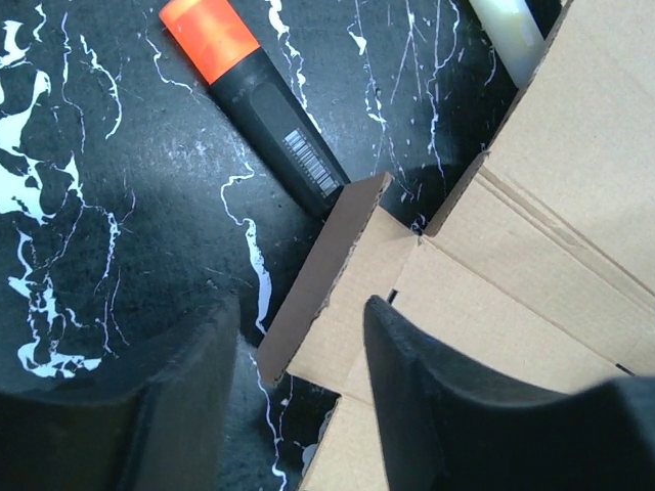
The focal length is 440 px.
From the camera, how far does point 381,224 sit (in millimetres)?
223

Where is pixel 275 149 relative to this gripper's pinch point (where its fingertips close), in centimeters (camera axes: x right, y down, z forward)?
(-1.3, -6.0, 4.1)

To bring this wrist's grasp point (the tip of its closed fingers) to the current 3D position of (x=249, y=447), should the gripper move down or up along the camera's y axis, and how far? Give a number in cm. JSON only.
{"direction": "down", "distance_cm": 8.0}

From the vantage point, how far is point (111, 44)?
0.568ft

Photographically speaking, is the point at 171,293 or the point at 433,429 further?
the point at 171,293

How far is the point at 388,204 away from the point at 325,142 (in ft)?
0.159

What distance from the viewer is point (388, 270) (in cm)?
22.8

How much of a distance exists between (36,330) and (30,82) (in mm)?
99

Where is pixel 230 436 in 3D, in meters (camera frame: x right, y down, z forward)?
(-0.047, 0.092, 0.209)

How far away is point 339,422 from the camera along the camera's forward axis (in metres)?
0.225

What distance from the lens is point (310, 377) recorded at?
21.8cm

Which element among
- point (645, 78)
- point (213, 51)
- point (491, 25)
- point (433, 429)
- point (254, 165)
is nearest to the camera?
point (433, 429)

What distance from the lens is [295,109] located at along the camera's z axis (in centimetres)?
18.9

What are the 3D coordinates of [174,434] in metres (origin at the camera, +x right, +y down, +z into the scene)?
(-0.027, 0.033, 0.077)

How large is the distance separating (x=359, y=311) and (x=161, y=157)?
0.391ft

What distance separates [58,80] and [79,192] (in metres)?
0.044

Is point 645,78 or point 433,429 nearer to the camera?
point 433,429

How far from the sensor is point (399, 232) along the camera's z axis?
228 millimetres

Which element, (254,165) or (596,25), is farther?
(596,25)

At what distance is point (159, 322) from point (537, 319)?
21.5cm

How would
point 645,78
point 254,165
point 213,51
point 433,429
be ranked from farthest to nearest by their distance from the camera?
point 645,78
point 254,165
point 213,51
point 433,429

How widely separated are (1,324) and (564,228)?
11.02 inches

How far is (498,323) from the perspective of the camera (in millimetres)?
260

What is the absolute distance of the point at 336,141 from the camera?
21.2cm

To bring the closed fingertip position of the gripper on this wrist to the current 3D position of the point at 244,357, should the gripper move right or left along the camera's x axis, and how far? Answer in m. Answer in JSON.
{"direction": "left", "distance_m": 0.030}

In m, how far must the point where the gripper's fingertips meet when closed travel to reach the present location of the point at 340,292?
0.073

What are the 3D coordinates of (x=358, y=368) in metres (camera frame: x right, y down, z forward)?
(0.016, 0.063, 0.228)
